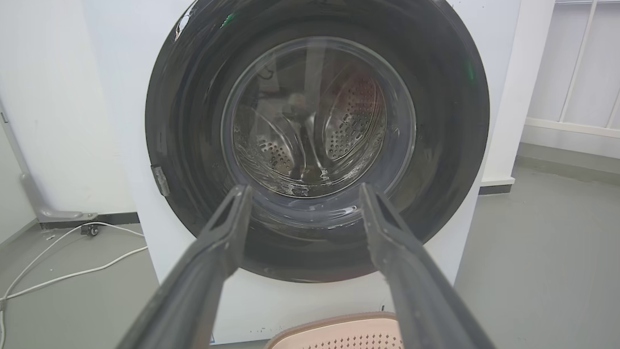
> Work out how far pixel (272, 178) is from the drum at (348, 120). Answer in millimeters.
174 mm
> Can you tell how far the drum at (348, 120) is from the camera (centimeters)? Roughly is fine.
49 cm
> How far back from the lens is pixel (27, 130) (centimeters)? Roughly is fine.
94 cm
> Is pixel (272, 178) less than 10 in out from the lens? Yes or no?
No
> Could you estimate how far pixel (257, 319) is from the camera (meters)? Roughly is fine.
0.60 m
